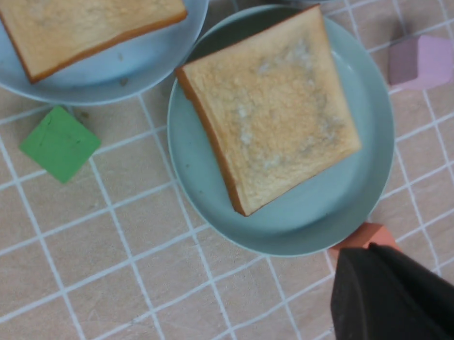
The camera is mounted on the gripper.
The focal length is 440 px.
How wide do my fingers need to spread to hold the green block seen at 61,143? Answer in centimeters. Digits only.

3.6

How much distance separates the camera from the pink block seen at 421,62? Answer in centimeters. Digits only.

35.0

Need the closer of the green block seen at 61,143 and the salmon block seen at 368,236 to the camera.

green block

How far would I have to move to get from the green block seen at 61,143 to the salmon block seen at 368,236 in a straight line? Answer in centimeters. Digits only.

22.9

